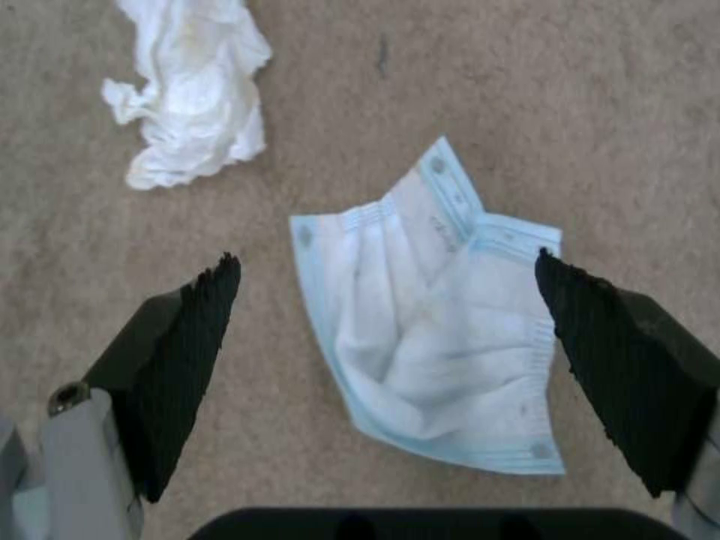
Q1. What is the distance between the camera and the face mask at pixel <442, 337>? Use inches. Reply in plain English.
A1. The estimated depth of the face mask at pixel <442, 337> from the camera is 6.5 inches.

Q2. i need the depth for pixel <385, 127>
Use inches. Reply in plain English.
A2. In camera coordinates, pixel <385, 127> has a depth of 7.8 inches.

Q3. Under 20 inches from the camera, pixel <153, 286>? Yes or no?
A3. yes

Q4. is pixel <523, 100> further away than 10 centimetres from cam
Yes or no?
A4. yes

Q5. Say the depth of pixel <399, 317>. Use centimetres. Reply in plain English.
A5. Seen from the camera, pixel <399, 317> lies at a depth of 16.9 centimetres.

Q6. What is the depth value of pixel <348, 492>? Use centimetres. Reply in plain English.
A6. The distance between the lens and pixel <348, 492> is 16.6 centimetres.

